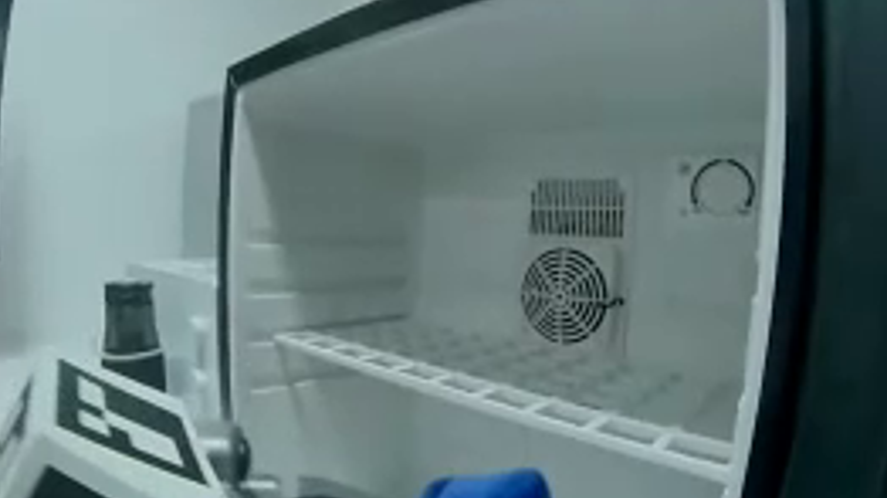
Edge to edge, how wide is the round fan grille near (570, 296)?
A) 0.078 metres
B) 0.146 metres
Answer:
A) 0.078 metres
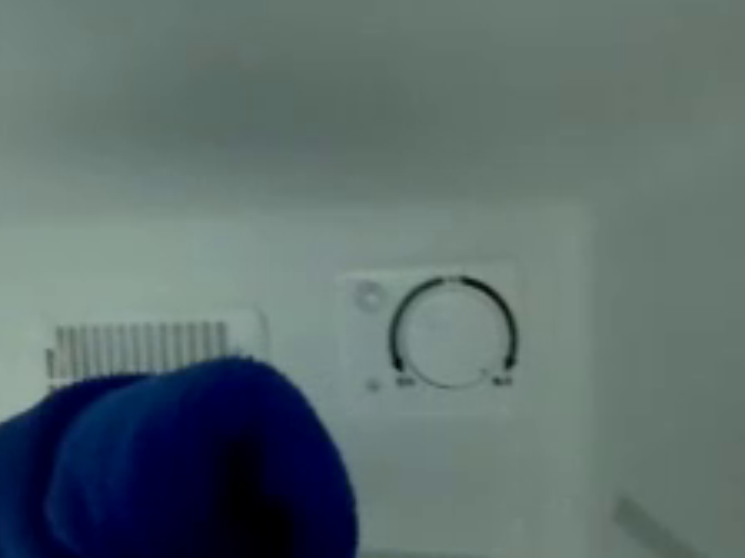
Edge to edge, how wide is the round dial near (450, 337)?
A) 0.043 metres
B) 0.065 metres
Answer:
A) 0.043 metres
